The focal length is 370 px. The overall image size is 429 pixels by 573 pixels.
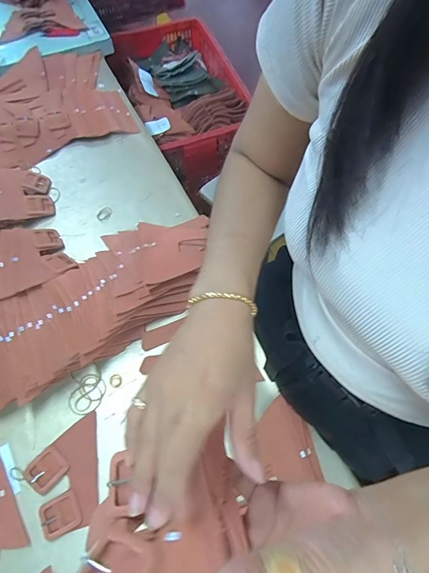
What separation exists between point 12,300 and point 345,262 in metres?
0.542

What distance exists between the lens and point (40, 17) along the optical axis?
0.971 m

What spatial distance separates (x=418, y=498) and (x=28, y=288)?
58.5 cm

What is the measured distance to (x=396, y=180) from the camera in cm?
20.5

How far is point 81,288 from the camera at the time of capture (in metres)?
0.612

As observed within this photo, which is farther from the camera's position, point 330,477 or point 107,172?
point 107,172

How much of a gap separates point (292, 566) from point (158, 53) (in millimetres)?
1552

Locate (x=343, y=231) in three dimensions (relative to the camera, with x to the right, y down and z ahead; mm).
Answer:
(84, -36, 238)

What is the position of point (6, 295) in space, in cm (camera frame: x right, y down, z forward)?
(-33.8, 1.5, 59.7)

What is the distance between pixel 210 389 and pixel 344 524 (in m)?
0.117

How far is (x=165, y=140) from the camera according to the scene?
1.063 meters

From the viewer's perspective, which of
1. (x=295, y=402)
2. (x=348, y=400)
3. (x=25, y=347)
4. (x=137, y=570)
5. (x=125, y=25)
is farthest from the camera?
(x=125, y=25)

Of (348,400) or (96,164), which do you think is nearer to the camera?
(348,400)

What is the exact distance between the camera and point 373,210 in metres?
0.219

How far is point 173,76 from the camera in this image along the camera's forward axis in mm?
1186

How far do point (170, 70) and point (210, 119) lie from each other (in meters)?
0.230

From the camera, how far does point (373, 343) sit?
0.263 meters

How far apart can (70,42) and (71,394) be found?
901 millimetres

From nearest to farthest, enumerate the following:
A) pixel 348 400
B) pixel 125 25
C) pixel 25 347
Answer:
pixel 348 400 → pixel 25 347 → pixel 125 25

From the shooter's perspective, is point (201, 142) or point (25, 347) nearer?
point (25, 347)

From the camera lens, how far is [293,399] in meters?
0.456

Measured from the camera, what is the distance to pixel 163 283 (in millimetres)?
609

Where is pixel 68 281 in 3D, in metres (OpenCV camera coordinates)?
(-0.251, -0.009, 0.630)
